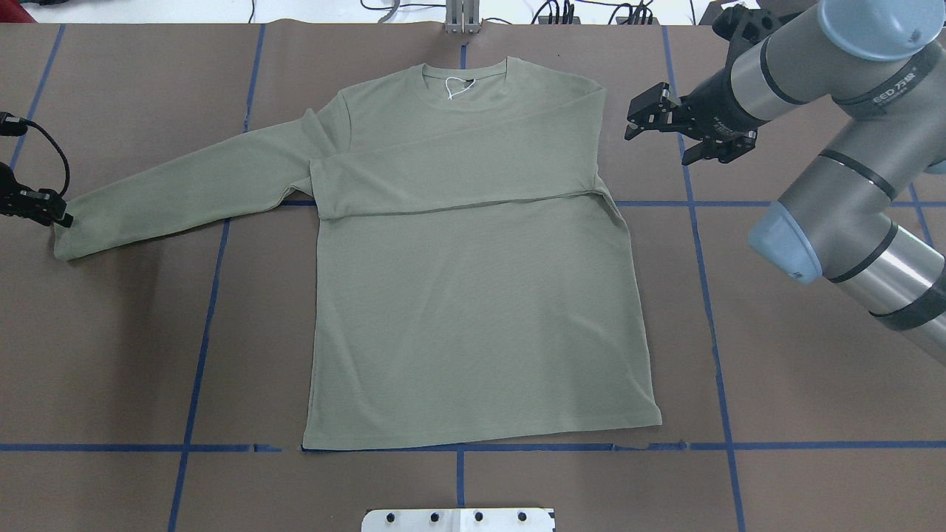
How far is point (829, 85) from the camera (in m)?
0.450
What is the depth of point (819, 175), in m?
0.473
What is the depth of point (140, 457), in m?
0.741
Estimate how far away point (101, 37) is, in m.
1.024
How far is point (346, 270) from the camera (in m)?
0.853
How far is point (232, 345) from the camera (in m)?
0.807
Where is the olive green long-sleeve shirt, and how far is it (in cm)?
(471, 283), 85.0 cm
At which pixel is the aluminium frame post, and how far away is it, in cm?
(462, 16), 99.2 cm
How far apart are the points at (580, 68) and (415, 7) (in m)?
0.449
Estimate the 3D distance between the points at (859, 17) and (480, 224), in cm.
57.1
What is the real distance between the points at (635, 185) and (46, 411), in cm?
99.5
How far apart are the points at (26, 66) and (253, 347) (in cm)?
74.1
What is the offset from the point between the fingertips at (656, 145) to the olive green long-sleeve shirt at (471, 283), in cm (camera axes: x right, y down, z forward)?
-25.2, 19.2, 14.9
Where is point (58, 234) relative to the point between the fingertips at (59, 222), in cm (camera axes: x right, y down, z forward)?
1.4, 2.2, -1.8
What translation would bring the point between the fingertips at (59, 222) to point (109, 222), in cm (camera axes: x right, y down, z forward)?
8.5, 0.1, -0.1
